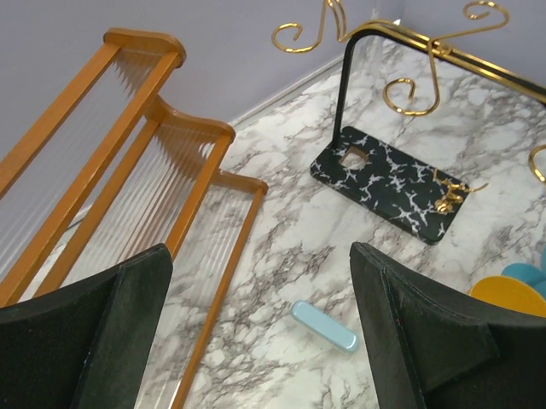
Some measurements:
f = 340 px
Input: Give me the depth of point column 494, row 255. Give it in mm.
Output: 547 mm
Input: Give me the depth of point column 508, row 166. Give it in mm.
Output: 629 mm
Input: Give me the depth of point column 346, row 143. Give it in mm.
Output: 657 mm
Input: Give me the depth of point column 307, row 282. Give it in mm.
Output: 546 mm
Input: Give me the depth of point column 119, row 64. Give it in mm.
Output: 429 mm
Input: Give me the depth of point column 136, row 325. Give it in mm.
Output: 111 mm
